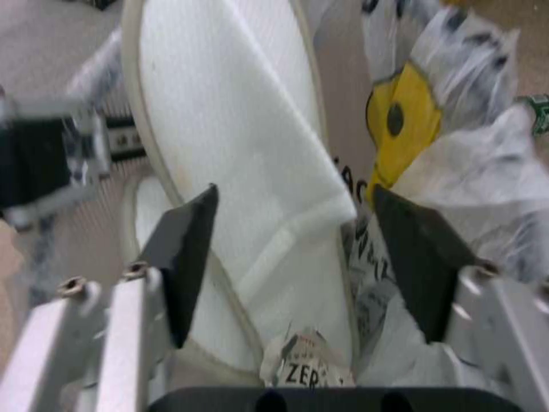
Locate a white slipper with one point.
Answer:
[240,142]

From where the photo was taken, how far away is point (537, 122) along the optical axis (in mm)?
478

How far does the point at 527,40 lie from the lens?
0.674 metres

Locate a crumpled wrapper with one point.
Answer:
[302,363]

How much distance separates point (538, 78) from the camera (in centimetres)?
60.2

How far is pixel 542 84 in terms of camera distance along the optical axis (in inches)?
23.22

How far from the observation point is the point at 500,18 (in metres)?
0.732
